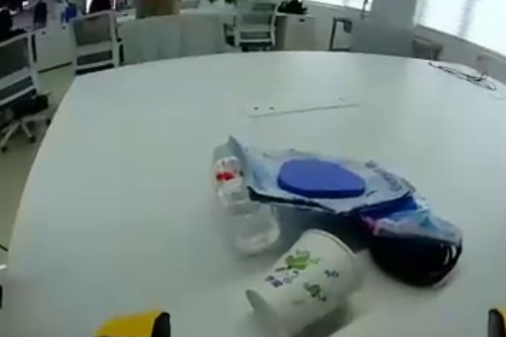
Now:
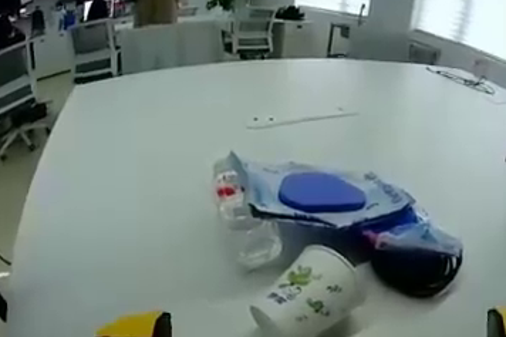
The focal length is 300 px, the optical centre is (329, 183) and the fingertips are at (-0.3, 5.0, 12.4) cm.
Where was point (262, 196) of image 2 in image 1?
[261, 181]
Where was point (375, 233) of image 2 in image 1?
[374, 220]
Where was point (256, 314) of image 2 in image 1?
[252, 298]
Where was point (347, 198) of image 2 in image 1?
[347, 185]
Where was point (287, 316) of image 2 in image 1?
[284, 300]
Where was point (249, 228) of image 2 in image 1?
[247, 212]
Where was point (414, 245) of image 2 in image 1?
[413, 232]
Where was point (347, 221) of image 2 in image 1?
[346, 206]
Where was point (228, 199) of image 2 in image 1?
[226, 184]
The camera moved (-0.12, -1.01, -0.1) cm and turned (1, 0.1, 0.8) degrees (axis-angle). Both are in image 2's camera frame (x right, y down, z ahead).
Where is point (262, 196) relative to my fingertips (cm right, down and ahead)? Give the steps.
In image 1: (261, 181)
Lens distortion: small
Without the rotation = (261, 181) rotated by (-1, -0.1, -0.8) degrees = (260, 187)
Shift in y = 187 - 196 = -9 px, too small to triangulate
Estimated depth ≈ 30.0 cm
Right of the camera = (x - centre x) * depth / focal length = (262 - 329) * 30.0 / 300 = -6.7 cm
Down from the camera = (y - centre y) * depth / focal length = (196 - 183) * 30.0 / 300 = 1.3 cm
From the fingertips = (right, down, depth) - fingertips = (-6.7, 1.3, 30.0) - (-0.3, 5.0, 12.4) = (-6.4, -3.7, 17.6) cm
Between the fingers? no
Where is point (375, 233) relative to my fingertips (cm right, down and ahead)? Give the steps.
In image 1: (374, 220)
Lens distortion: small
Without the rotation = (374, 220) rotated by (-1, -0.1, -0.8) degrees = (374, 225)
Shift in y = 225 - 233 = -8 px, too small to triangulate
Estimated depth ≈ 31.8 cm
Right of the camera ≈ 5.0 cm
Down from the camera ≈ 5.5 cm
From the fingertips = (right, down, depth) - fingertips = (5.0, 5.5, 31.8) - (-0.3, 5.0, 12.4) = (5.3, 0.5, 19.4) cm
Between the fingers? no
